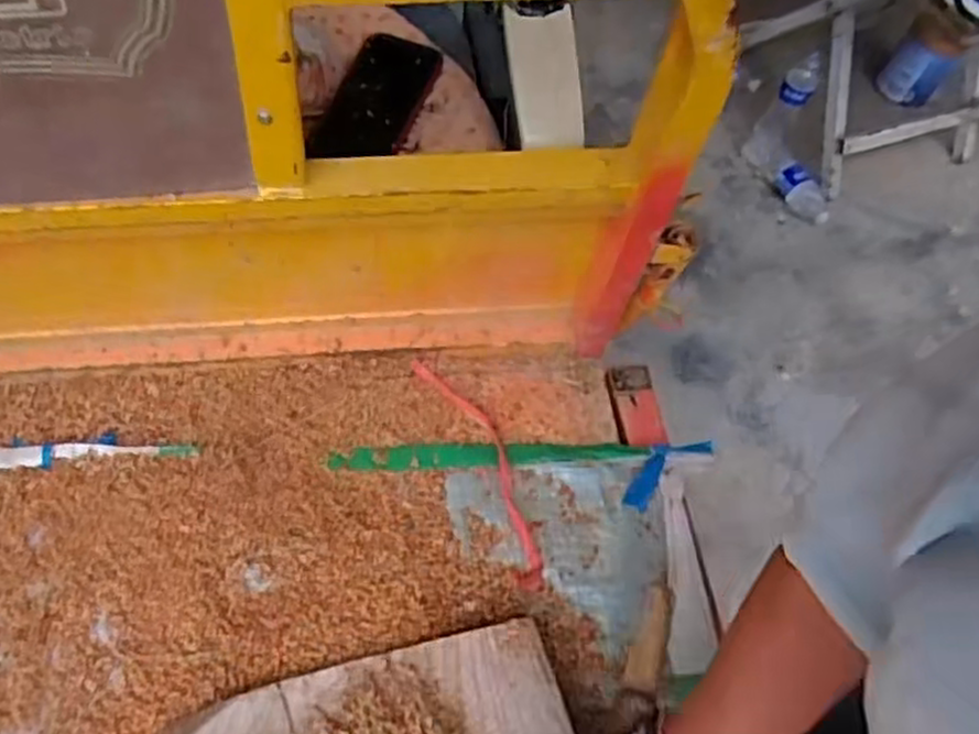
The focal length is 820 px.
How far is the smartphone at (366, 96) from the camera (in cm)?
76.6
